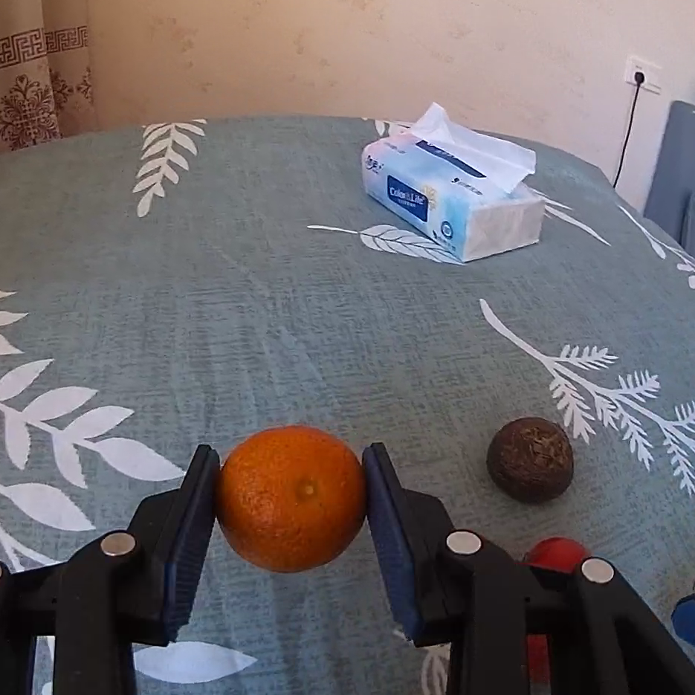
**Question:** Of the two, the orange at 293,485 and the tissue box, which is closest to the camera?
**Answer:** orange

**Question:** Could a parallel gripper set to 2 cm close around the orange at 293,485?
**Answer:** Nope

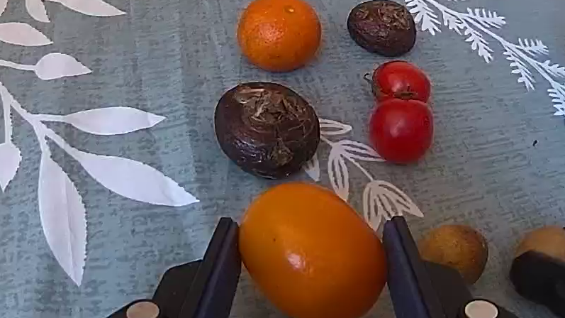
**Question:** Of the two, the red round fruit at 400,127 and the big oval orange fruit at 310,252, which is closest to the camera?
**Answer:** big oval orange fruit

**Question:** Could a parallel gripper set to 1.5 cm close around the red round fruit at 400,127?
**Answer:** Nope

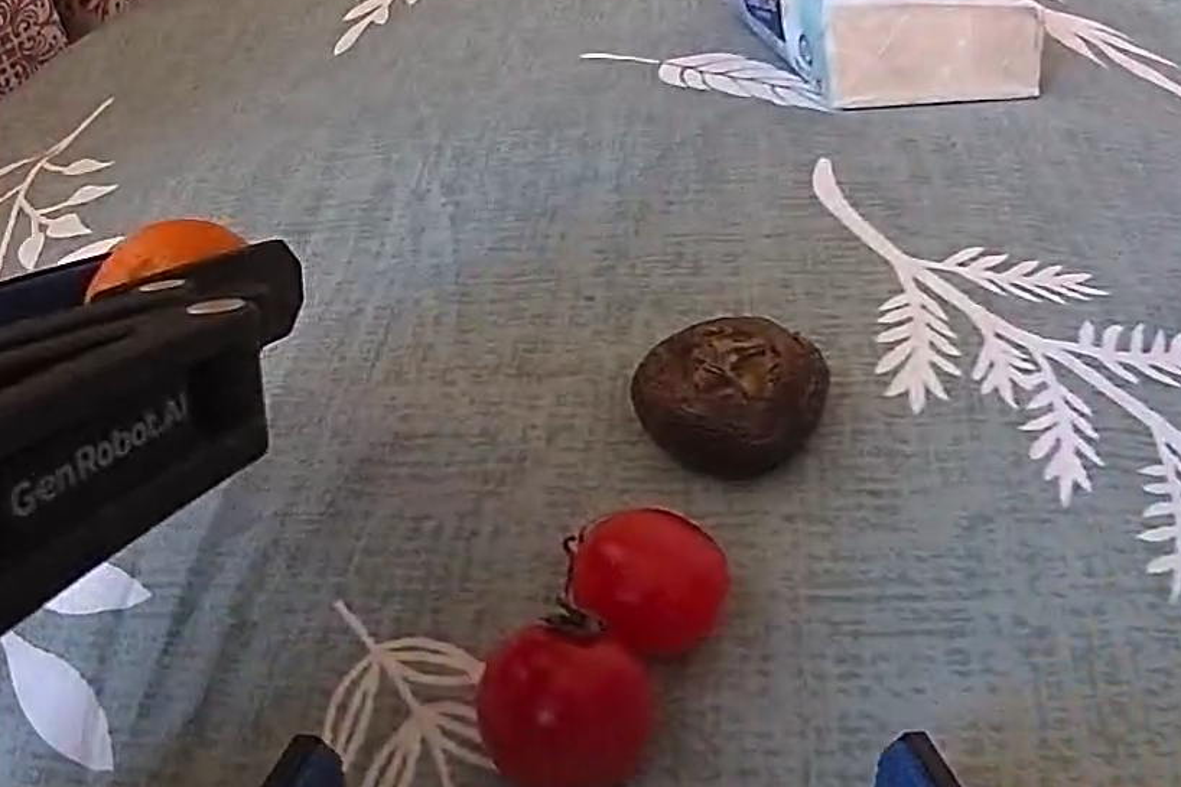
**Question:** Of the two, the red tomato at 648,574 and the dark brown fruit at 737,392, which is closest to the camera?
**Answer:** red tomato

**Question:** Could a parallel gripper set to 5 cm close around the dark brown fruit at 737,392?
**Answer:** Yep

